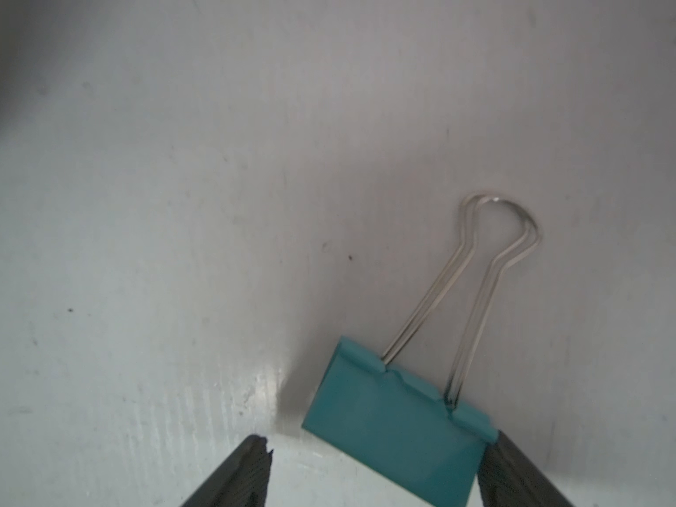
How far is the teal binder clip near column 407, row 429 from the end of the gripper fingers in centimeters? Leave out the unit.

1.8

